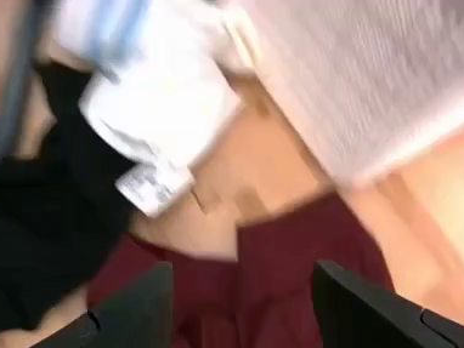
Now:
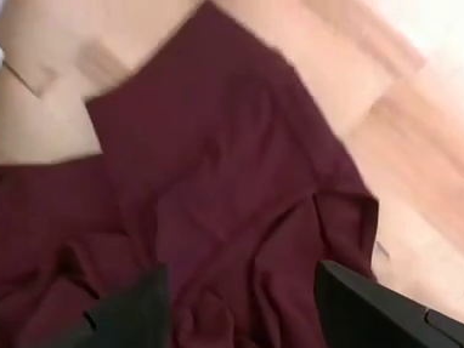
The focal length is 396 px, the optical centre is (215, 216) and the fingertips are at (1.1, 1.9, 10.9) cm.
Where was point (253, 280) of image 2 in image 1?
out of view
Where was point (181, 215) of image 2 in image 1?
[282, 322]
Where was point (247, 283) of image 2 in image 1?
out of view
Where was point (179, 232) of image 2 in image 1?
[275, 333]
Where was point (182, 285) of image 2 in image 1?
out of view
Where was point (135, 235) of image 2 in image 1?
[240, 325]
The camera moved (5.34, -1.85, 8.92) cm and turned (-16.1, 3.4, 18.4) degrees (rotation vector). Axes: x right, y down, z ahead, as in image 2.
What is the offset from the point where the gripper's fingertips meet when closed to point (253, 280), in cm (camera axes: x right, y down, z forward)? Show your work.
In image 1: out of view, so can't triangulate
Depth by eye ≈ 18.9 cm
Right of the camera = (x − centre x) × depth / focal length = (253 − 215) × 18.9 / 396 = 1.8 cm
Down from the camera = (y − centre y) × depth / focal length = (280 − 216) × 18.9 / 396 = 3.1 cm
Offset = (right, down, depth) − fingertips = (1.8, 3.1, 18.9) − (1.1, 1.9, 10.9) = (0.7, 1.2, 8.0) cm
Is that point where the fingertips would close? no
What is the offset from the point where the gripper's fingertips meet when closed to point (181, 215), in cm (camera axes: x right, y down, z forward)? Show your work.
In image 1: (282, 322)
Lens distortion: small
Corrected for the turn = (282, 322) rotated by (16.1, -3.4, -18.4) degrees = (268, 188)
Shift in x = 268 − 181 = 87 px
Pixels from centre = 268 − 215 = 53 px
Depth = (focal length × move right − pixels from centre × move ahead) / shift = (396 × 5.34 − 53 × 8.92) / 87 = (2114.64 − 472.76) / 87 = 1641.88 / 87 = 18.9 cm
Right of the camera = (x − centre x) × depth / focal length = (181 − 215) × 18.9 / 396 = -1.6 cm
Down from the camera = (y − centre y) × depth / focal length = (215 − 216) × 18.9 / 396 = 0.0 cm
Offset = (right, down, depth) − fingertips = (-1.6, 0.0, 18.9) − (1.1, 1.9, 10.9) = (-2.7, -1.9, 8.0) cm
Is that point where the fingertips would close? no
